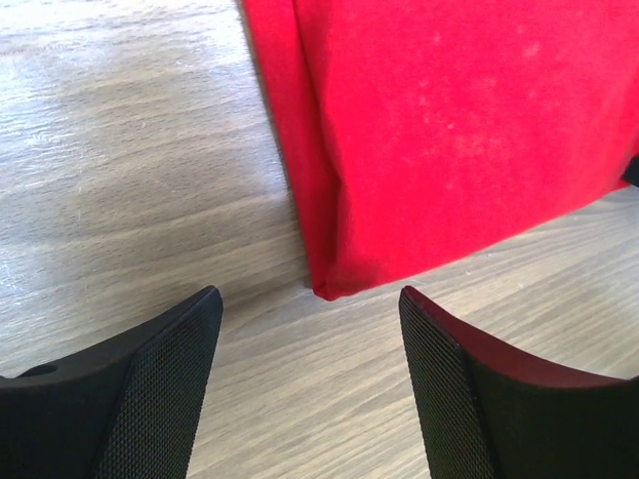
- lens-to-point at (x=108, y=316) distance: 0.142 m
- the point at (x=442, y=84) camera range: 0.146 m
- depth offset the point at (x=325, y=425) relative to the point at (x=138, y=296): 0.058 m
- the point at (x=153, y=446) z-depth: 0.091 m
- the point at (x=138, y=296) to the point at (x=108, y=316) dist: 0.012 m
- dist the point at (x=442, y=84) to the point at (x=153, y=446): 0.144 m
- distance from camera to the point at (x=380, y=74): 0.136 m
- straight-line distance the point at (x=38, y=442) to the point at (x=380, y=74): 0.131 m
